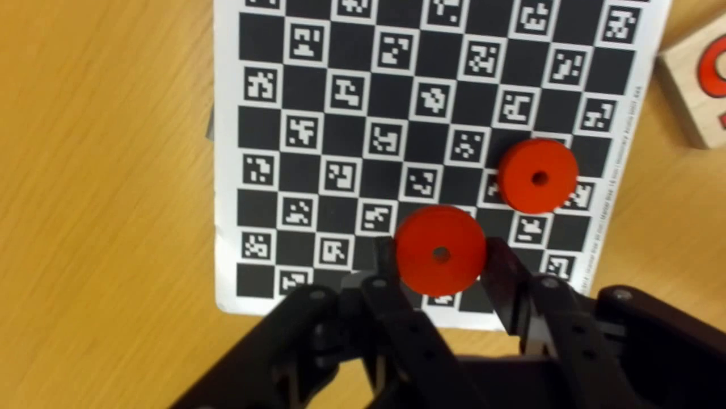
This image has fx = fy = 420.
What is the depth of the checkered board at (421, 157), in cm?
20.5
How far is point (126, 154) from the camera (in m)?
0.225
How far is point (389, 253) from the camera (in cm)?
14.9
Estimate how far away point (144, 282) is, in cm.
24.6
